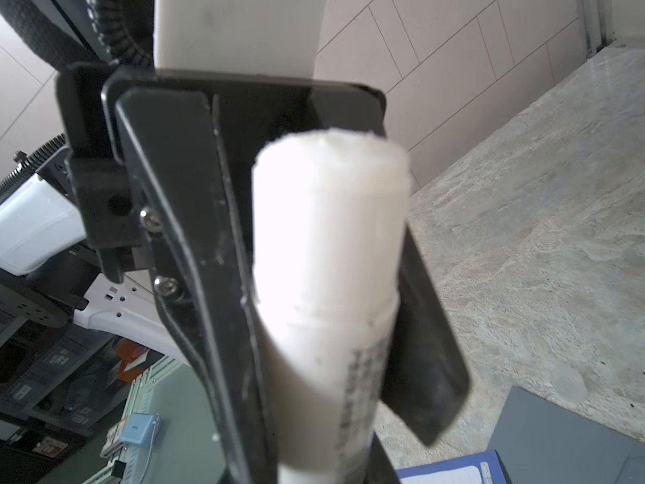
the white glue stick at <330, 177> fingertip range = 82mm
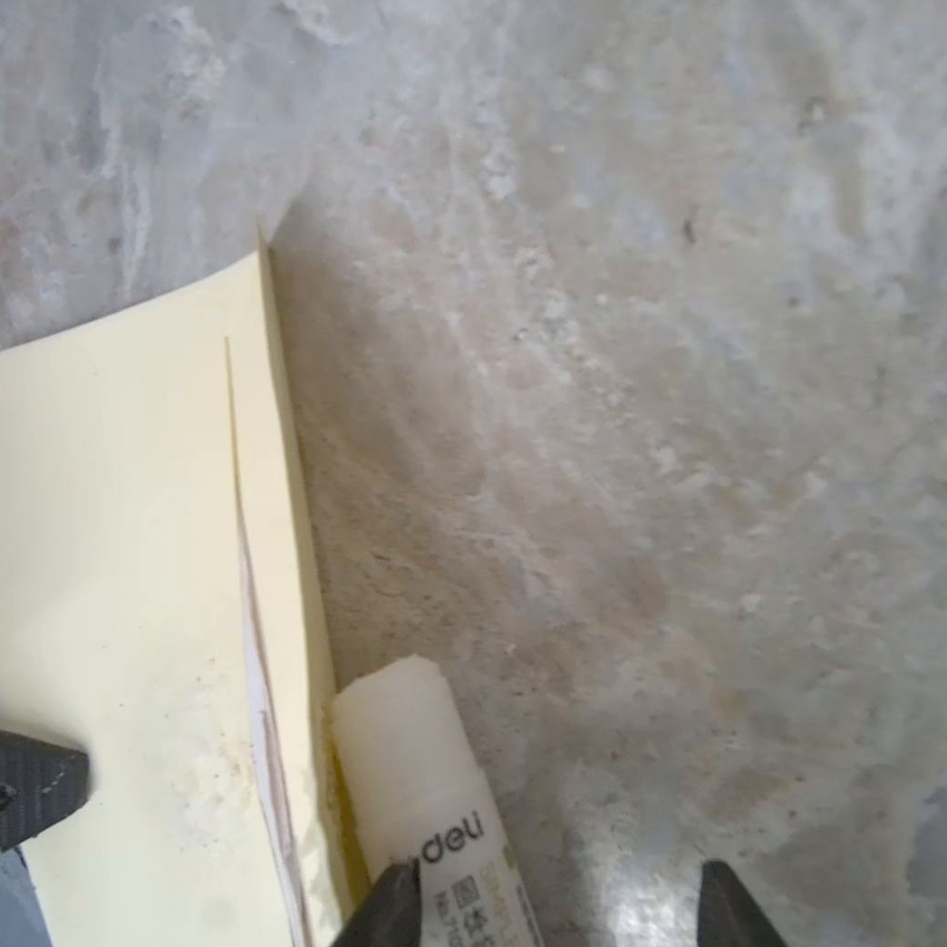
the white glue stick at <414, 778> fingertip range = 28mm
